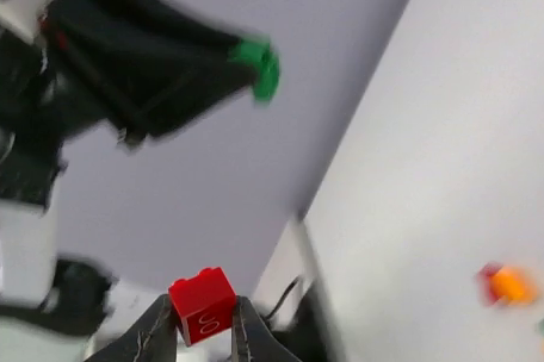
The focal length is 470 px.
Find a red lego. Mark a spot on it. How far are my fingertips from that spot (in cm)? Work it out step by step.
Where the fingertips would meet: at (204, 303), depth ≈ 14.9 cm
Red lego: at (203, 300), depth ≈ 12.3 cm
Ahead = object depth - fingertip depth = 12.3 - 14.9 = -2.6 cm
Right of the fingertips ≈ 0.1 cm
Down from the fingertips ≈ -0.4 cm
Total distance = √(ahead² + right² + down²) = √((-2.6)² + 0.1² + (-0.4)²) = 2.6 cm
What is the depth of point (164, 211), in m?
0.92
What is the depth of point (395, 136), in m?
0.62
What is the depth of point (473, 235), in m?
0.46
